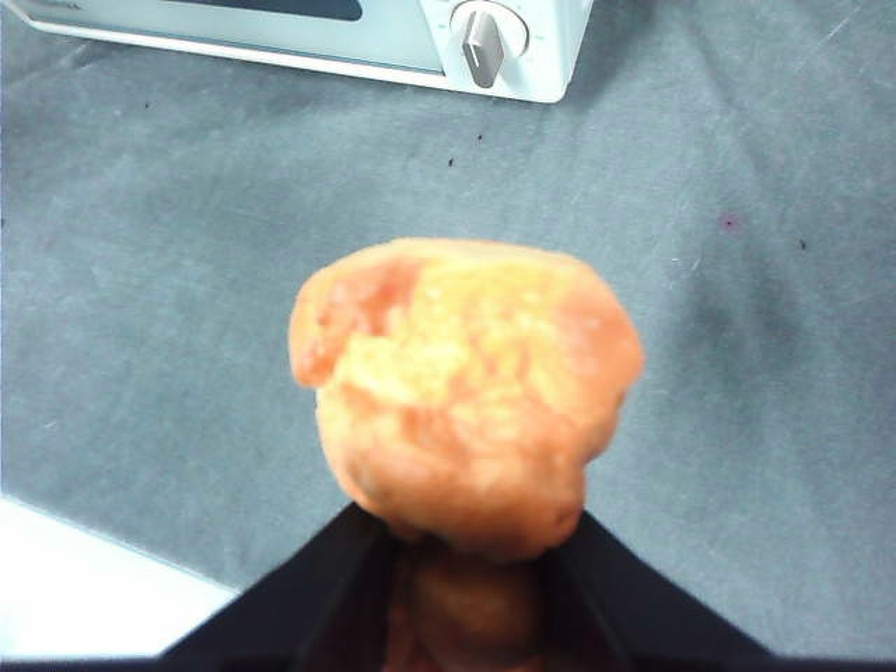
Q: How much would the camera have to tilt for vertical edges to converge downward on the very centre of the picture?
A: Approx. 19°
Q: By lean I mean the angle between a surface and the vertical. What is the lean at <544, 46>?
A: Approx. 1°
